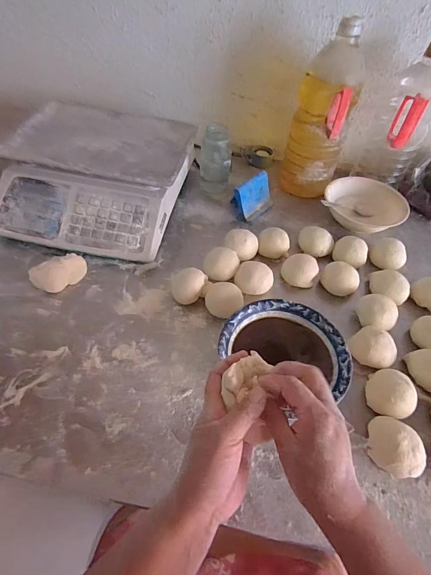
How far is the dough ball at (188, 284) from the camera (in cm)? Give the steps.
Opposite edges: (188, 267), (188, 305)
True span ~ 6.3 cm
Apparent span = 305 - 267 = 38 px
Focal length ~ 320 px
Depth = focal length * true span / apparent span = 320 * 6.3 / 38 = 53.1 cm
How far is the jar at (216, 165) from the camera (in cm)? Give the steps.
Opposite edges: (214, 124), (214, 197)
True span ~ 16.3 cm
Apparent span = 197 - 124 = 73 px
Depth = focal length * true span / apparent span = 320 * 16.3 / 73 = 71.5 cm
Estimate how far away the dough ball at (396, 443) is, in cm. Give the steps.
Opposite edges: (397, 420), (397, 479)
True span ~ 7.3 cm
Apparent span = 479 - 420 = 59 px
Depth = focal length * true span / apparent span = 320 * 7.3 / 59 = 39.6 cm
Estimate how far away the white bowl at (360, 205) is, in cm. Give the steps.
Opposite edges: (324, 192), (407, 219)
True span ~ 19.0 cm
Apparent span = sqrt((407 - 324)**2 + (219 - 192)**2) = 87 px
Depth = focal length * true span / apparent span = 320 * 19.0 / 87 = 69.9 cm
